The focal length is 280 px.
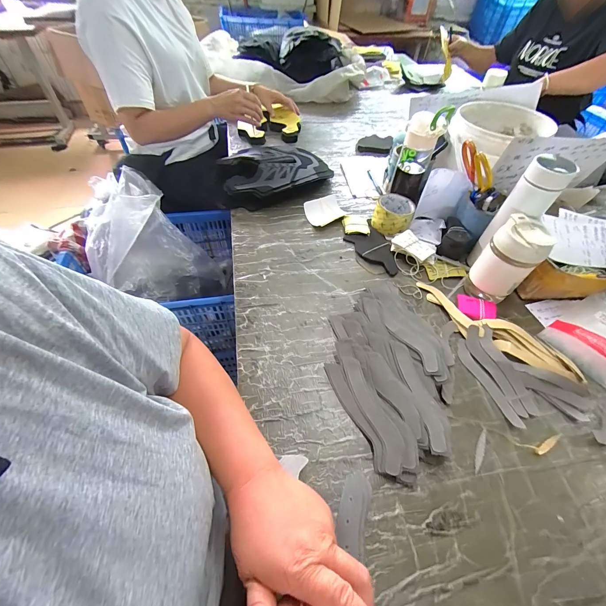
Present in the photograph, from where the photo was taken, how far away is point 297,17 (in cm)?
197.4

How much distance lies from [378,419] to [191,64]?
128.6 centimetres

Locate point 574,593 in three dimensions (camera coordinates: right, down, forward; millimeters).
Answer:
(297, 317, 310)

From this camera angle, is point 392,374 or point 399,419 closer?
point 399,419

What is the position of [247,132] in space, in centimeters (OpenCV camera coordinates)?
(-18.8, -57.5, 95.8)

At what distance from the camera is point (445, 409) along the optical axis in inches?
16.82

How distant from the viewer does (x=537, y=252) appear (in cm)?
44.2

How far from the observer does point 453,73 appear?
3.890ft

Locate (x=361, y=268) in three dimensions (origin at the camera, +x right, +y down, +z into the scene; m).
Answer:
(0.125, -0.072, 0.600)

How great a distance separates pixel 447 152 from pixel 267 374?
0.693 m

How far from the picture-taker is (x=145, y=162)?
3.163ft

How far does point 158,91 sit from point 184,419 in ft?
3.657

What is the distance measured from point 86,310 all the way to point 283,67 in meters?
1.350

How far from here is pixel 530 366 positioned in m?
0.460

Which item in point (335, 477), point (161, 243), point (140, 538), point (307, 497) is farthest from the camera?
point (161, 243)

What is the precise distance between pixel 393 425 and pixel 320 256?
1.199 feet

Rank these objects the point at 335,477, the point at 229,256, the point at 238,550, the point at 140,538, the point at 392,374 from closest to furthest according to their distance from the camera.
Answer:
the point at 140,538
the point at 238,550
the point at 335,477
the point at 392,374
the point at 229,256

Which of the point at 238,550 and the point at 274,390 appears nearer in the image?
the point at 238,550

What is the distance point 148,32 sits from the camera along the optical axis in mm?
873

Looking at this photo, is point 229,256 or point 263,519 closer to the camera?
point 263,519

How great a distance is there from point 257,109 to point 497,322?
33.11 inches

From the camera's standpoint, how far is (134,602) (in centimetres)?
18.3

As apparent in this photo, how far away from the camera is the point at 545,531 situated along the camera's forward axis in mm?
343
